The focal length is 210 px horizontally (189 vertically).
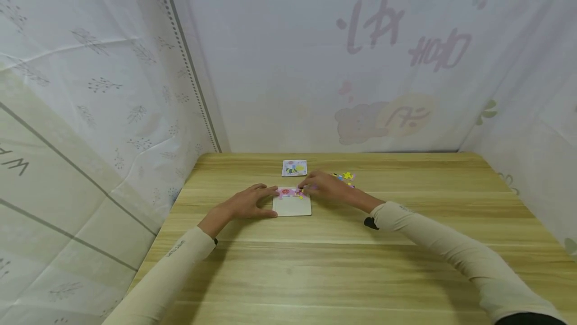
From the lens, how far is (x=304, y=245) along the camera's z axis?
0.521 m

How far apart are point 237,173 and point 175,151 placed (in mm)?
201

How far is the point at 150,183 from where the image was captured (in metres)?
0.542

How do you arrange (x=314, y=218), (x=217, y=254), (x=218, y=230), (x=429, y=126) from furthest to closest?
(x=429, y=126) → (x=314, y=218) → (x=217, y=254) → (x=218, y=230)

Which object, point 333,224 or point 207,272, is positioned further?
point 333,224

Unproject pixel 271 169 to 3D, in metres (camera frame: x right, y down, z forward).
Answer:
(-0.077, 0.026, 0.725)

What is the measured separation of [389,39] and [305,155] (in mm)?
436

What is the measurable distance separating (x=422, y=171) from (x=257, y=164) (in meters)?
0.557

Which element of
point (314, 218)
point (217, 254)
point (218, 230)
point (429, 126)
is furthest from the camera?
point (429, 126)

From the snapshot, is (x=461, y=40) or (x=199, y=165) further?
(x=199, y=165)

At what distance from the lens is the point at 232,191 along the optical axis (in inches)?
26.26

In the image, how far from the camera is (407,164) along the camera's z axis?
72.4 cm

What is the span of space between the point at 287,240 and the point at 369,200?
0.764ft

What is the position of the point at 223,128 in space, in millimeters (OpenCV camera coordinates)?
(-230, -123, 683)

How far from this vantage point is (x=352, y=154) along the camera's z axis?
0.756 m

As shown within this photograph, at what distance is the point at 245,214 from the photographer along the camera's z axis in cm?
52.1

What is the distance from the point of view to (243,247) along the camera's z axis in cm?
52.6

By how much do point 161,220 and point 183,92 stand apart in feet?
1.298

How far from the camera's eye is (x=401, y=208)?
17.61 inches

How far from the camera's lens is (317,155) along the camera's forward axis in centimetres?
76.2

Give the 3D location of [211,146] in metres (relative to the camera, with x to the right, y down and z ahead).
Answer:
(-0.297, -0.063, 0.754)

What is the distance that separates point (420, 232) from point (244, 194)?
1.340ft

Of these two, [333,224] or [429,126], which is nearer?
[333,224]
